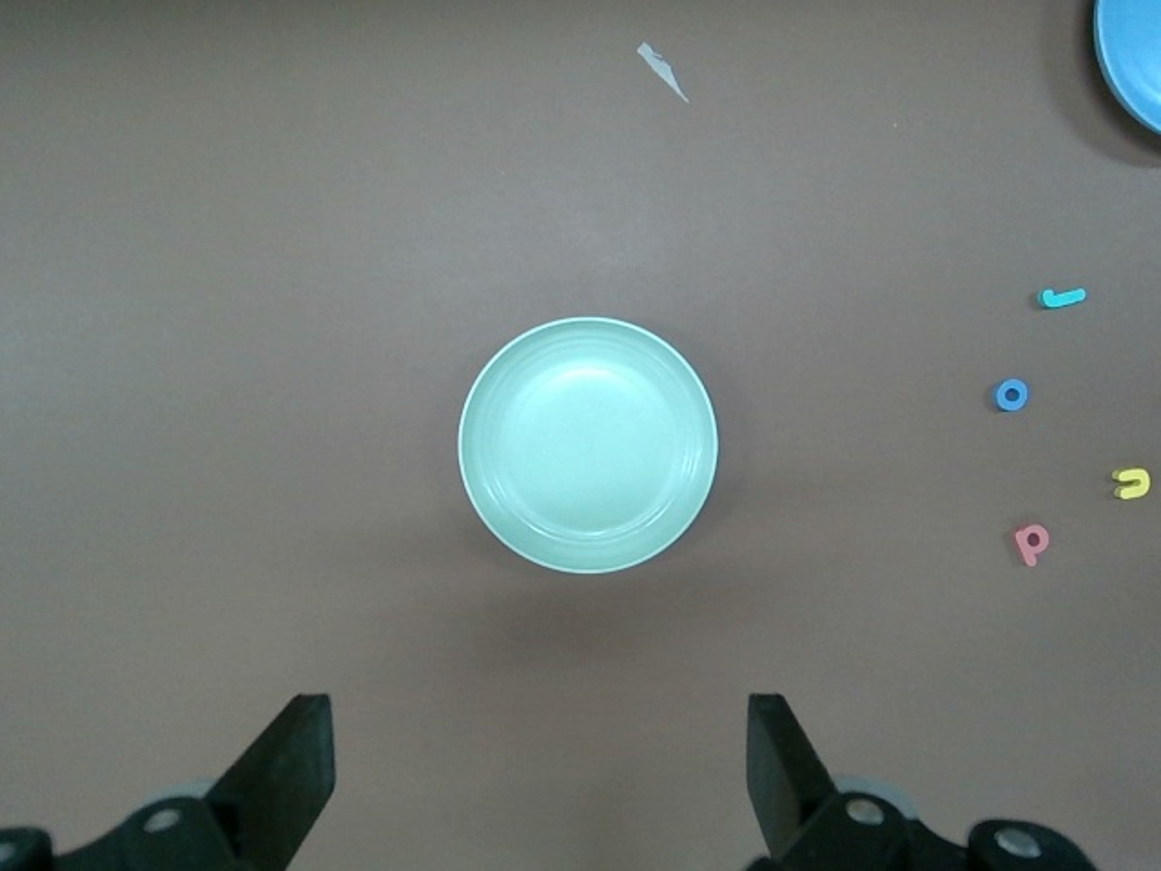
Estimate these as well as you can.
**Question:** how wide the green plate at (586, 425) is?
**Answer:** 19.6 cm

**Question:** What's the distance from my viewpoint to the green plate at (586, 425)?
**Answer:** 55.2 cm

